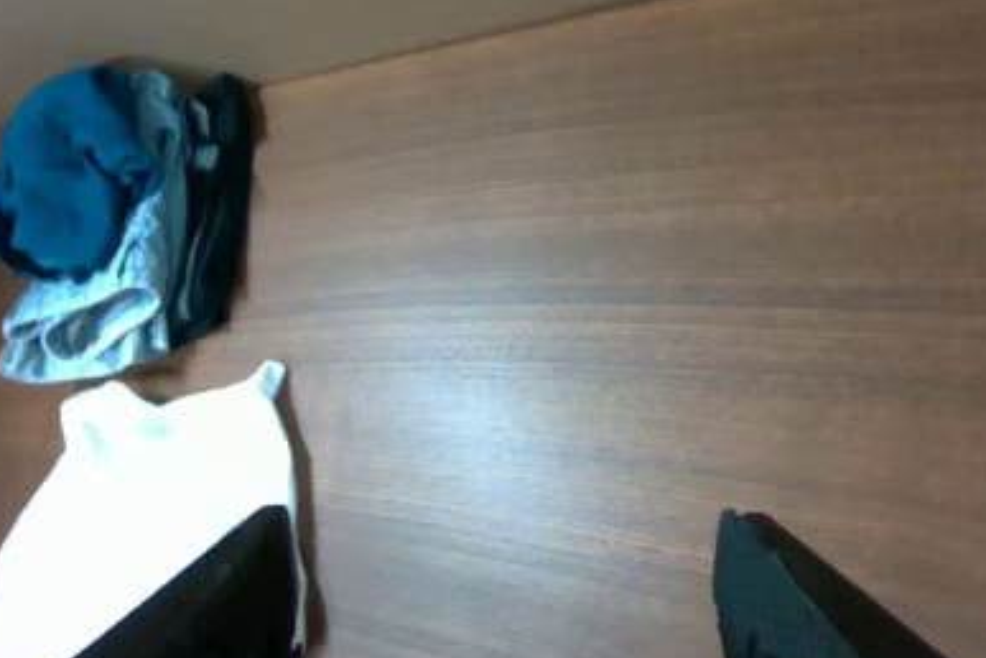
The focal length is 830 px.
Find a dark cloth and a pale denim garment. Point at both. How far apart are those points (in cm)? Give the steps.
Dark cloth: at (70, 179), depth ≈ 74.6 cm
Pale denim garment: at (87, 327), depth ≈ 75.1 cm
Gap across the image ≈ 13.5 cm
Depth gap = 75.1 - 74.6 = 0.5 cm
Distance = √(gap across the image² + depth gap²) = √(13.5² + 0.5²) = 13.5 cm
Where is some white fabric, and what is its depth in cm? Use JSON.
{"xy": [166, 473], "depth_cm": 69.8}
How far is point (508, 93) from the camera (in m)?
0.65
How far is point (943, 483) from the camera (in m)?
0.41
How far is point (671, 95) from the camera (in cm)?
56.9
